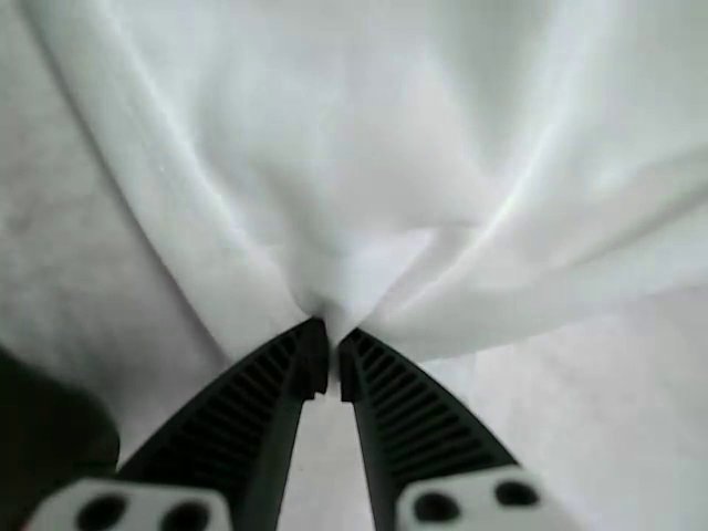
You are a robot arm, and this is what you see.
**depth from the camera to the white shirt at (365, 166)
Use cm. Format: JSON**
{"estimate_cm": 13.1}

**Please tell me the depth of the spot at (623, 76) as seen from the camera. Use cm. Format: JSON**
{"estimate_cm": 13.1}

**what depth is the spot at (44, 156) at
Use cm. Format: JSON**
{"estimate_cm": 11.1}

